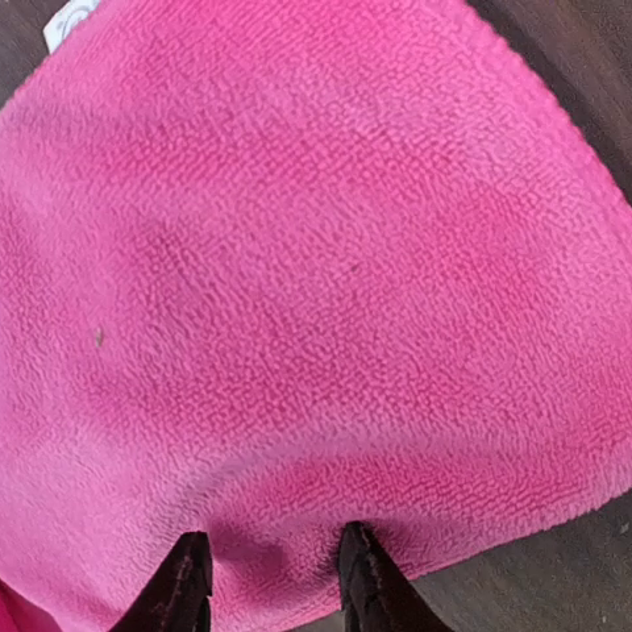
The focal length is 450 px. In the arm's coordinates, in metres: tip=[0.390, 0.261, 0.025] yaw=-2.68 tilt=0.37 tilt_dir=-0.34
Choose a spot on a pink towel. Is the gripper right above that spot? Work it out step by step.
Pink towel: pixel (283, 270)
Where the gripper would land: (277, 548)
Offset right in the image ≈ 0.002 m
Offset up in the image ≈ 0.064 m
Image right, in the arm's axes = (cos(yaw), sin(yaw)) = (cos(-2.68), sin(-2.68)) = (-0.895, -0.445)
Image up, in the arm's axes = (-sin(yaw), cos(yaw)) = (0.445, -0.895)
Move = offset right × image right + offset up × image up = 0.002 × (-0.895, -0.445) + 0.064 × (0.445, -0.895) = (0.027, -0.058) m
Goal = tip + move = (0.390, 0.261) + (0.027, -0.058) = (0.417, 0.203) m
Length of the move = √(0.027² + (-0.058)²) = 0.064 m
Lined up (within 0.02 m)? 0.064 ≥ 0.02, so no
